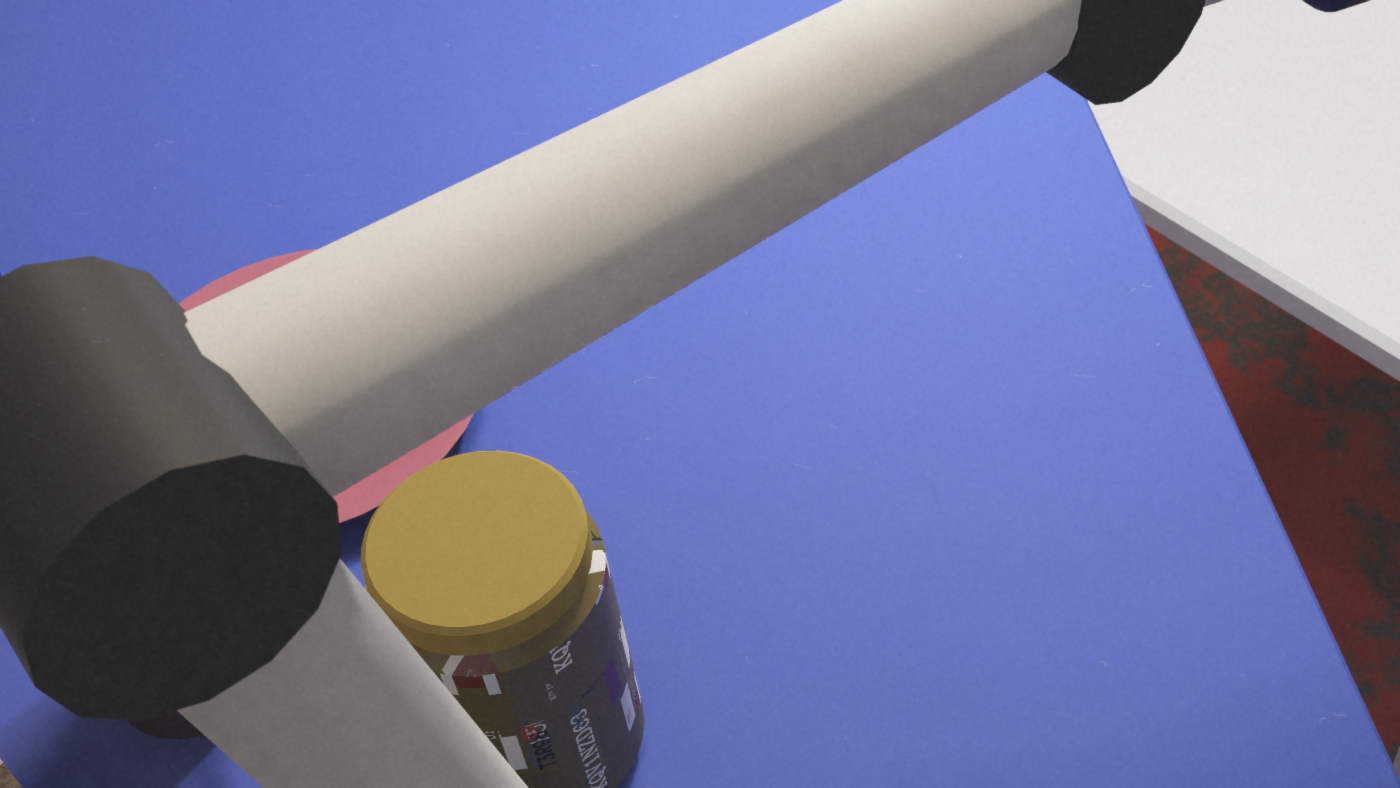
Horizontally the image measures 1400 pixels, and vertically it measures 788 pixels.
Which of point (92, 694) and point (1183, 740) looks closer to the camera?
point (92, 694)

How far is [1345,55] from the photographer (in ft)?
4.449

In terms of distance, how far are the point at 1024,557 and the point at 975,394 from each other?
0.086 metres

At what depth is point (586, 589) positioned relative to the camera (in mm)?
594

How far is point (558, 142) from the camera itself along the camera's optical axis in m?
0.377

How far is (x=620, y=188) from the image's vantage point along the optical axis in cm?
36.7

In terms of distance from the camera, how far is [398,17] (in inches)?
38.93

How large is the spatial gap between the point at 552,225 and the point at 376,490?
0.419m

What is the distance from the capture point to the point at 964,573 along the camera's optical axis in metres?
0.714

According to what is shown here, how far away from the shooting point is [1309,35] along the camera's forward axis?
4.512 ft

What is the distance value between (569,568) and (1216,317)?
1.357 meters

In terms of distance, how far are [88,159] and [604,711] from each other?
474mm

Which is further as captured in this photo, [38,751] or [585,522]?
[38,751]

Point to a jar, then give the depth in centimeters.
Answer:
(512, 612), 57.0 centimeters

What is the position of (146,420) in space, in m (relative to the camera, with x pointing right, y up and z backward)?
(-0.084, -0.004, -0.280)

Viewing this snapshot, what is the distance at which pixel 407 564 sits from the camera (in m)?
0.587

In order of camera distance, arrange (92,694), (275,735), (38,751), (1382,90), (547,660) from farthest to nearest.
1. (1382,90)
2. (38,751)
3. (547,660)
4. (275,735)
5. (92,694)

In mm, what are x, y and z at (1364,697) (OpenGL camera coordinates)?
(549, -251, -1523)
